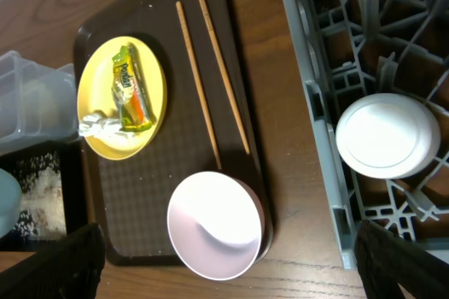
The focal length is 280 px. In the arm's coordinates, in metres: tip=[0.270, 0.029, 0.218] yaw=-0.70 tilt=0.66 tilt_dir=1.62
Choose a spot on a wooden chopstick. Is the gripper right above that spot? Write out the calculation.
Wooden chopstick: pixel (214, 149)
Spot straight below the gripper: (324, 184)
Gap right in the image ≈ -0.132 m
Gap up in the image ≈ 0.038 m
Image right, in the arm's axes = (cos(yaw), sin(yaw)) = (cos(-0.70), sin(-0.70)) = (0.765, -0.644)
Image up, in the arm's axes = (-sin(yaw), cos(yaw)) = (0.644, 0.765)
Move = gap right × image right + gap up × image up = -0.132 × (0.765, -0.644) + 0.038 × (0.644, 0.765) = (-0.077, 0.114) m
New position = tip + move = (0.270, 0.029) + (-0.077, 0.114) = (0.193, 0.143) m
Distance to move = √((-0.077)² + 0.114²) = 0.138 m
Lined up (within 0.02 m)? 0.138 ≥ 0.02, so no
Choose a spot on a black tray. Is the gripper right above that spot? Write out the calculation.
Black tray: pixel (133, 183)
Spot straight below the gripper: (324, 184)
Gap right in the image ≈ -0.277 m
Gap up in the image ≈ -0.012 m
Image right, in the arm's axes = (cos(yaw), sin(yaw)) = (cos(-0.70), sin(-0.70)) = (0.765, -0.644)
Image up, in the arm's axes = (-sin(yaw), cos(yaw)) = (0.644, 0.765)
Move = gap right × image right + gap up × image up = -0.277 × (0.765, -0.644) + (-0.012) × (0.644, 0.765) = (-0.220, 0.169) m
New position = tip + move = (0.270, 0.029) + (-0.220, 0.169) = (0.050, 0.198) m
Distance to move = √((-0.220)² + 0.169²) = 0.277 m
Lined up (within 0.02 m)? 0.277 ≥ 0.02, so no
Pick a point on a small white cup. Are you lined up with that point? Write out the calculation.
Small white cup: pixel (216, 220)
Spot straight below the gripper: (324, 184)
Gap right in the image ≈ -0.130 m
Gap up in the image ≈ -0.052 m
Image right, in the arm's axes = (cos(yaw), sin(yaw)) = (cos(-0.70), sin(-0.70)) = (0.765, -0.644)
Image up, in the arm's axes = (-sin(yaw), cos(yaw)) = (0.644, 0.765)
Move = gap right × image right + gap up × image up = -0.130 × (0.765, -0.644) + (-0.052) × (0.644, 0.765) = (-0.133, 0.044) m
New position = tip + move = (0.270, 0.029) + (-0.133, 0.044) = (0.137, 0.073) m
Distance to move = √((-0.133)² + 0.044²) = 0.140 m
Lined up (within 0.02 m)? 0.140 ≥ 0.02, so no
